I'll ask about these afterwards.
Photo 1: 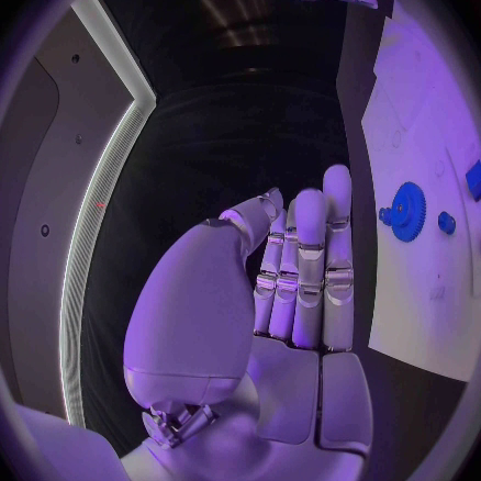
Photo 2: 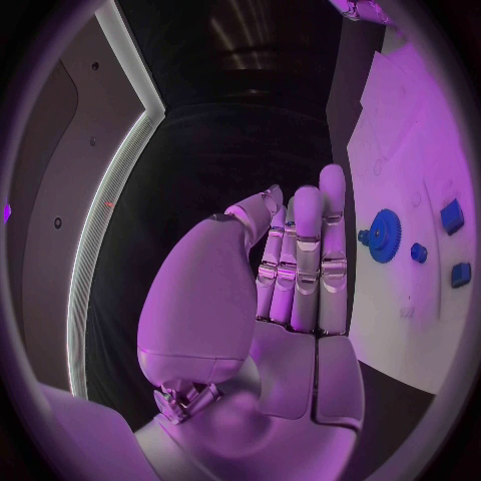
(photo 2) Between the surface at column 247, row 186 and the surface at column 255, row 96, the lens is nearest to the surface at column 247, row 186.
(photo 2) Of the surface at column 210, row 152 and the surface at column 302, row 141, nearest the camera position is the surface at column 302, row 141.
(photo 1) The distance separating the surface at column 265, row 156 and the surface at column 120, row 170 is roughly 1415 millimeters.
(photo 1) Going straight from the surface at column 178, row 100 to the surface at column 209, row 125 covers 570 millimeters.
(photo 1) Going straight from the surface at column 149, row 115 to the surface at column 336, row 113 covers 1681 millimeters.
